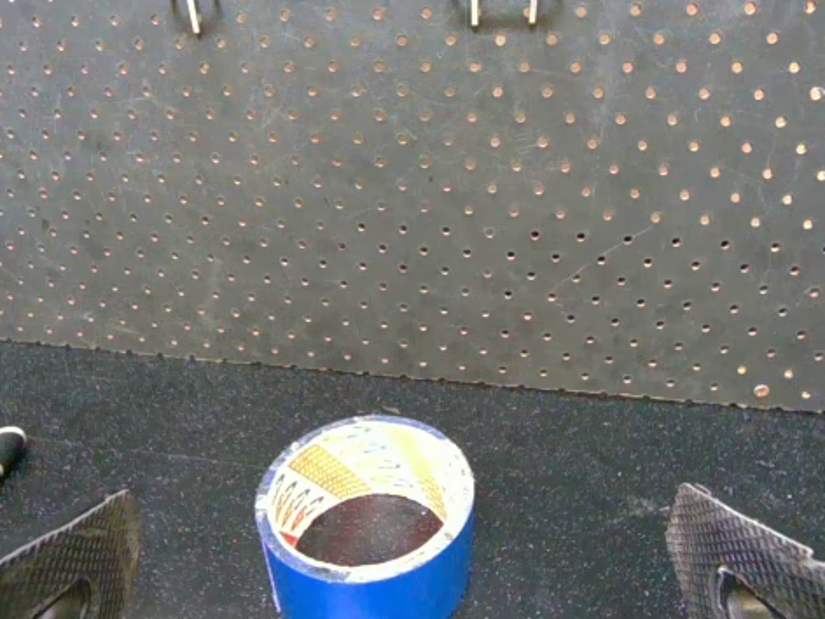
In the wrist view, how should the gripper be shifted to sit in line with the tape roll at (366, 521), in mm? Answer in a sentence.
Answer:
Aiming the tool tip at the tape roll at (366, 521) without moving forward requires 21 mm to the left and 146 mm down.
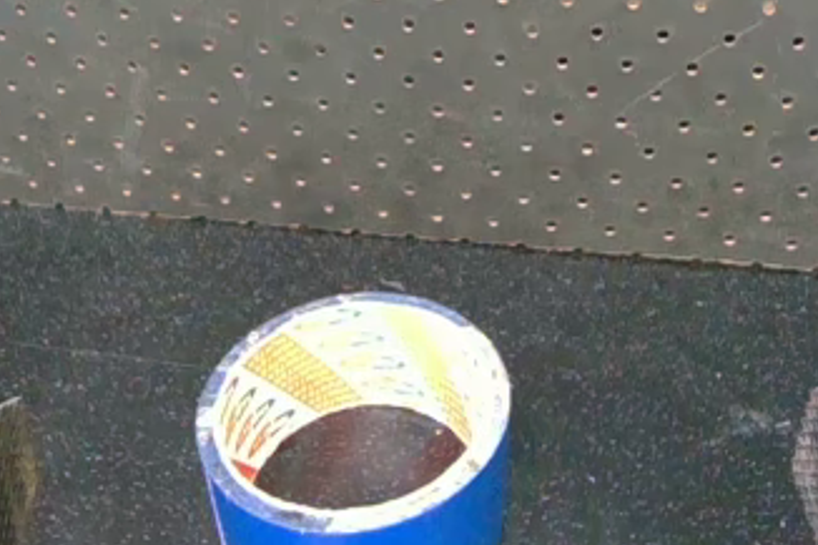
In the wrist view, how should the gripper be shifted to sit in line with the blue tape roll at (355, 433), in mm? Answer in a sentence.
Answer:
Aiming the tool tip at the blue tape roll at (355, 433) without moving forward requires 24 mm to the left and 147 mm down.
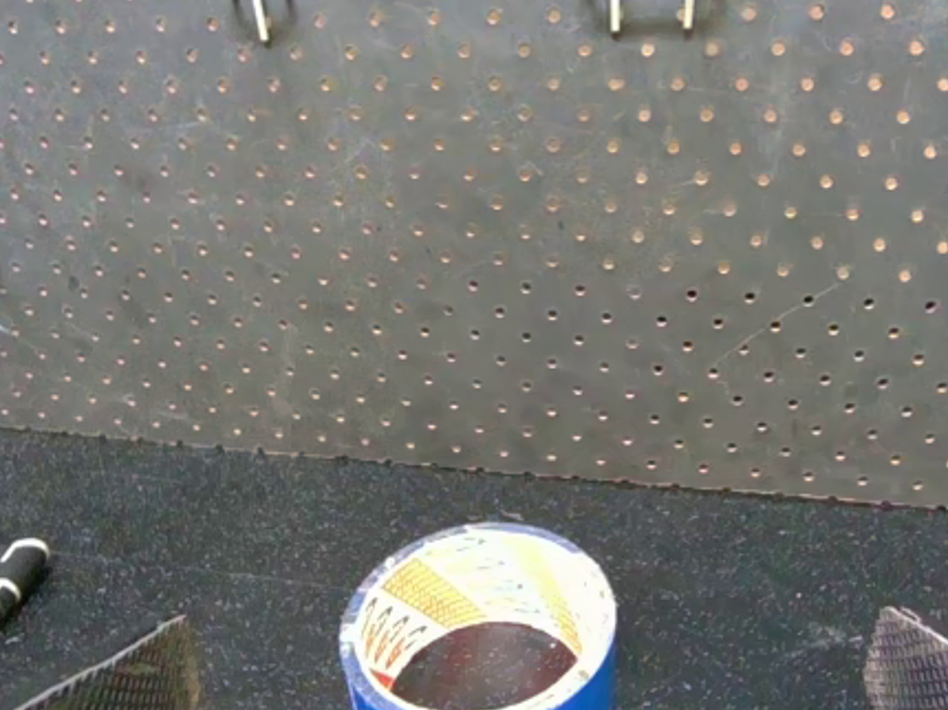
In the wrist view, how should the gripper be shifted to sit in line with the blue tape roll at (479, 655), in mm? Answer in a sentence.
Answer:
Aiming the tool tip at the blue tape roll at (479, 655) without moving forward requires 24 mm to the left and 147 mm down.
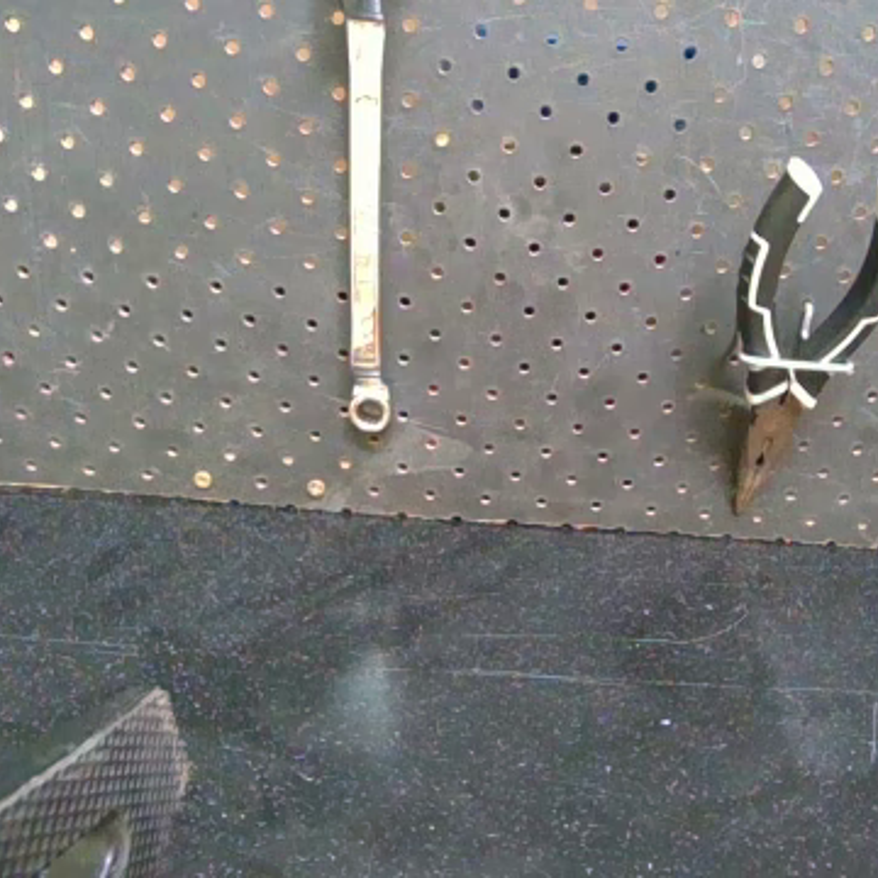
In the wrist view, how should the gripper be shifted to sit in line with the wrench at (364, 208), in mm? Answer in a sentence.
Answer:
Aiming the tool tip at the wrench at (364, 208) without moving forward requires 84 mm to the left and 18 mm up.
